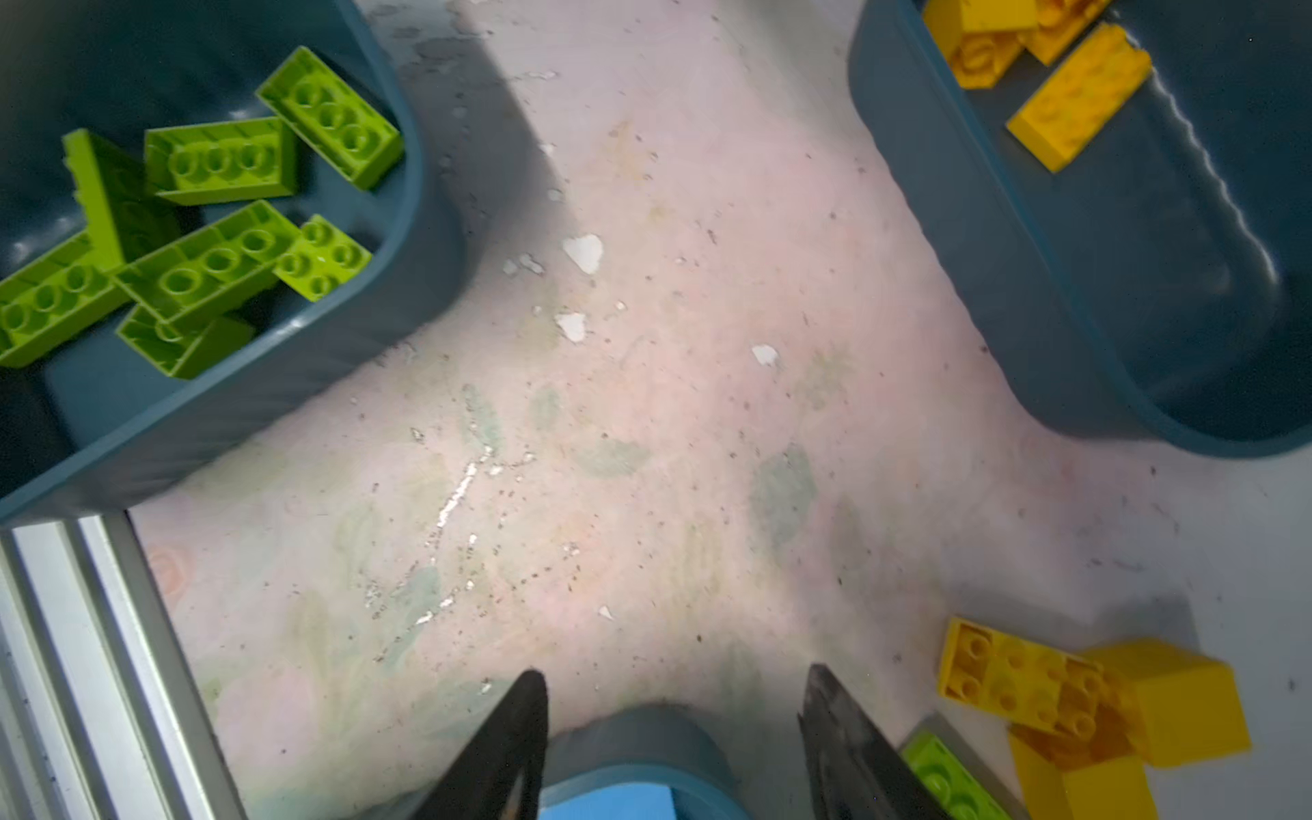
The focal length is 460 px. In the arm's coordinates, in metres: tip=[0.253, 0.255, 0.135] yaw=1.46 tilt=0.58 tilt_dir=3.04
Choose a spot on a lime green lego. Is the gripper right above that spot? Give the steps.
Lime green lego: at (307, 95)
Where the gripper would land: (661, 575)
Gap right in the image ≈ -0.172 m
Gap up in the image ≈ 0.215 m
Image right, in the arm's axes = (cos(yaw), sin(yaw)) = (cos(1.46), sin(1.46)) = (0.111, 0.994)
Image up, in the arm's axes = (-sin(yaw), cos(yaw)) = (-0.994, 0.111)
Move = gap right × image right + gap up × image up = -0.172 × (0.111, 0.994) + 0.215 × (-0.994, 0.111) = (-0.233, -0.147) m
Target = tip + move = (0.253, 0.255) + (-0.233, -0.147) = (0.020, 0.108) m
Distance to move = √((-0.233)² + (-0.147)²) = 0.275 m
Lined up (within 0.02 m)? 0.275 ≥ 0.02, so no
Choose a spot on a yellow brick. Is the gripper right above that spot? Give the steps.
Yellow brick: at (1104, 72)
Where the gripper would land: (661, 575)
Gap right in the image ≈ 0.211 m
Gap up in the image ≈ 0.223 m
Image right, in the arm's axes = (cos(yaw), sin(yaw)) = (cos(1.46), sin(1.46)) = (0.111, 0.994)
Image up, in the arm's axes = (-sin(yaw), cos(yaw)) = (-0.994, 0.111)
Move = gap right × image right + gap up × image up = 0.211 × (0.111, 0.994) + 0.223 × (-0.994, 0.111) = (-0.198, 0.234) m
Target = tip + move = (0.253, 0.255) + (-0.198, 0.234) = (0.055, 0.489) m
Distance to move = √((-0.198)² + 0.234²) = 0.307 m
Lined up (within 0.02 m)? 0.307 ≥ 0.02, so no
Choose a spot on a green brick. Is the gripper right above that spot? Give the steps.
Green brick: at (202, 275)
Where the gripper would land: (661, 575)
Gap right in the image ≈ -0.197 m
Gap up in the image ≈ 0.124 m
Image right, in the arm's axes = (cos(yaw), sin(yaw)) = (cos(1.46), sin(1.46)) = (0.111, 0.994)
Image up, in the arm's axes = (-sin(yaw), cos(yaw)) = (-0.994, 0.111)
Move = gap right × image right + gap up × image up = -0.197 × (0.111, 0.994) + 0.124 × (-0.994, 0.111) = (-0.145, -0.182) m
Target = tip + move = (0.253, 0.255) + (-0.145, -0.182) = (0.108, 0.073) m
Distance to move = √((-0.145)² + (-0.182)²) = 0.233 m
Lined up (within 0.02 m)? 0.233 ≥ 0.02, so no
